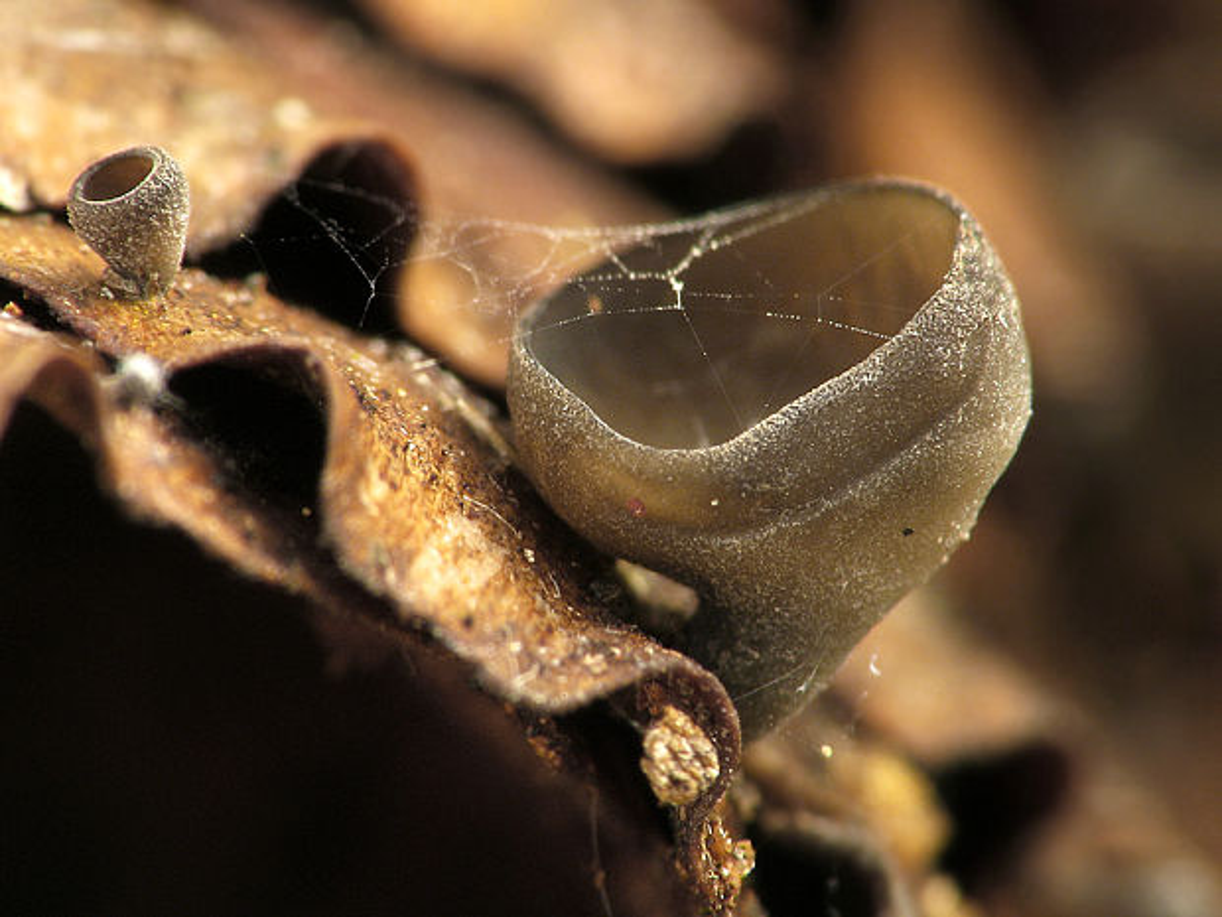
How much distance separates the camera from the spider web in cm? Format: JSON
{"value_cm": 2.9}

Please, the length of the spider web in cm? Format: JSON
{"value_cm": 1.1}

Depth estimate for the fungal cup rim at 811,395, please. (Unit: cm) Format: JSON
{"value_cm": 2.4}

